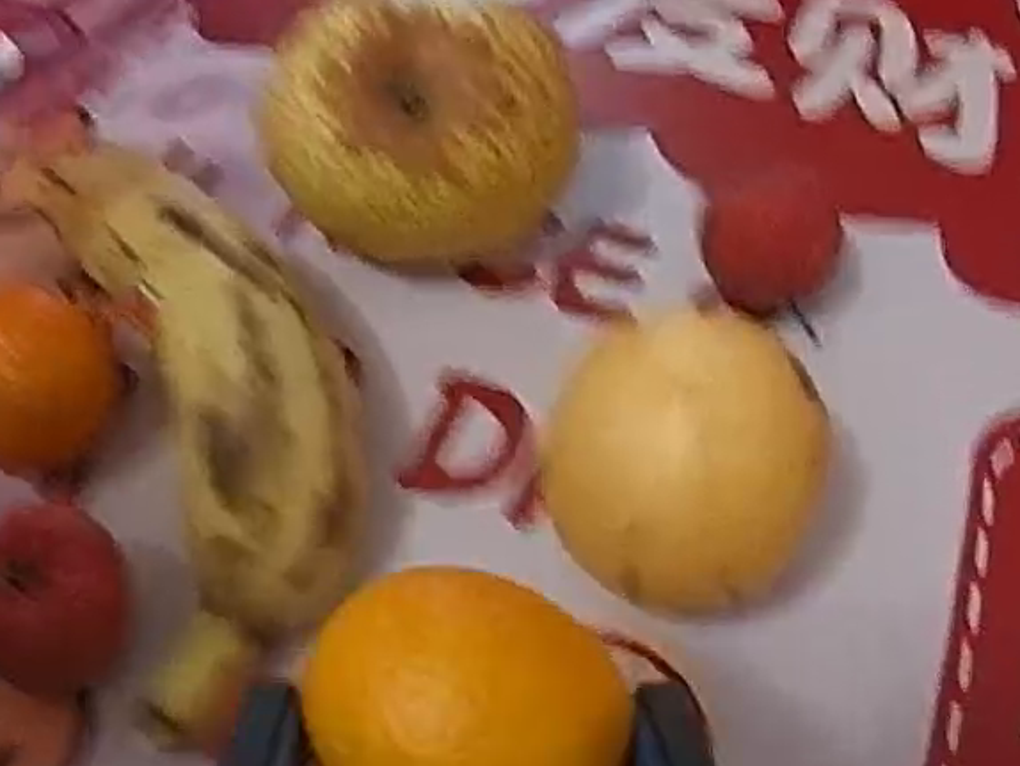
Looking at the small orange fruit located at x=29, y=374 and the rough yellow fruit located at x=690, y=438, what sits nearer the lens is the rough yellow fruit.
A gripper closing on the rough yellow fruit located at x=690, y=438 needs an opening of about 4.7 centimetres.
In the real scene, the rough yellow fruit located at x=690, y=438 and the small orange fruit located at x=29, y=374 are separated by 12.6 centimetres, point to point.
